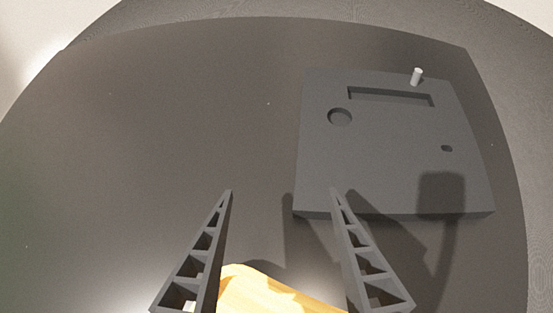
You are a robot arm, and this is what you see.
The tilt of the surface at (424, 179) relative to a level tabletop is 0°.
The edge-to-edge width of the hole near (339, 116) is 3 cm.
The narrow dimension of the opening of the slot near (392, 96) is 2 cm.
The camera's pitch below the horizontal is 57°.
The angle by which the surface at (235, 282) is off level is 0°.
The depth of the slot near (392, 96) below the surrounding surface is 1 cm.
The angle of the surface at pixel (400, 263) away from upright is 90°.
